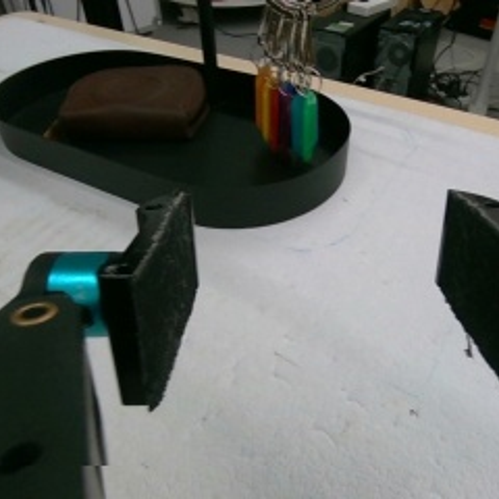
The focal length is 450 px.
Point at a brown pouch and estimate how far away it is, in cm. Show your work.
Location: (127, 102)
Opposite edges: (65, 101), (204, 101)
Apparent size = 204 − 65 = 139 px
Physical size ≈ 10.7 cm
Distance from the camera = focal length × physical size / apparent size = 450 × 10.7 / 139 = 34.6 cm
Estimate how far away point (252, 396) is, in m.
0.191
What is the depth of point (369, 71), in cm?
164.9
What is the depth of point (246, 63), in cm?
50.4
